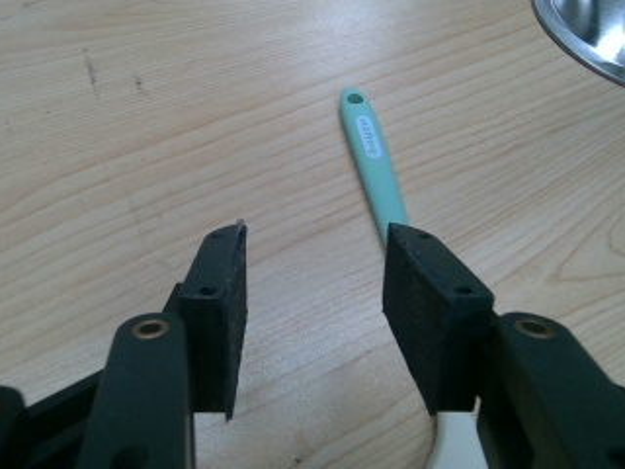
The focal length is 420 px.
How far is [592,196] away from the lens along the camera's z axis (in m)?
0.188

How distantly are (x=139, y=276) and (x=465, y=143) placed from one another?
0.151 metres

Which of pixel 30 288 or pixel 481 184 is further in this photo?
pixel 481 184

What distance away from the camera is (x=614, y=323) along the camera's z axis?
0.160 meters

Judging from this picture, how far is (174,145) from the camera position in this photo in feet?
0.602

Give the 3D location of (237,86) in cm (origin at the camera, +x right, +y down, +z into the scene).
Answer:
(-3.7, -7.2, 20.4)

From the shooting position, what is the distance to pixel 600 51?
228 mm

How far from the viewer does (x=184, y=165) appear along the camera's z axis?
0.586 ft

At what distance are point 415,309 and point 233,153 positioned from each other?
0.400 ft

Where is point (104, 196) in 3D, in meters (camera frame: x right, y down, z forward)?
(-0.086, -0.016, 0.168)

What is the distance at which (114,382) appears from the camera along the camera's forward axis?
5.5 cm

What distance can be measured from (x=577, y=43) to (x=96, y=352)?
26.9cm

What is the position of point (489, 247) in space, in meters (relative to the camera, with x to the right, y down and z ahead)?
(0.068, 0.005, 0.171)

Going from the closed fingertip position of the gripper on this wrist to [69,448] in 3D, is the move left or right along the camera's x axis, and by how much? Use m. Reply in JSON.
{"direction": "left", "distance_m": 0.034}

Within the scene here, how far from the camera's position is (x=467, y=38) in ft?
0.768

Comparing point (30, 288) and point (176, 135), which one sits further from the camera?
point (176, 135)

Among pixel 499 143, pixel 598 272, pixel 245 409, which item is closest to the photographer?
pixel 245 409

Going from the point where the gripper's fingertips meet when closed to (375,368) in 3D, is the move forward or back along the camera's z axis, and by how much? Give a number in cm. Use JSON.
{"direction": "forward", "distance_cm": 3.1}

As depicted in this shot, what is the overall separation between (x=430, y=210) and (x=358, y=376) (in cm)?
7.4

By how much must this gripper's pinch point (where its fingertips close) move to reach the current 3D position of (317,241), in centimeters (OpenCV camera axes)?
(0.2, -0.4, 5.3)

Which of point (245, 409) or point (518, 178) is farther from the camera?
point (518, 178)

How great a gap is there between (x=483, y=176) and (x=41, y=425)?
7.08 inches

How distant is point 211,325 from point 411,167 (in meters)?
0.138

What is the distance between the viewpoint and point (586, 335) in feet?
0.514

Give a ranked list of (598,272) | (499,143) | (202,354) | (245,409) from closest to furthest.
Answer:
(202,354) < (245,409) < (598,272) < (499,143)

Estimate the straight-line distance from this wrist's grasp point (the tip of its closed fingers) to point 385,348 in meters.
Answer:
0.054

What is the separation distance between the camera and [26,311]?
14.2 cm
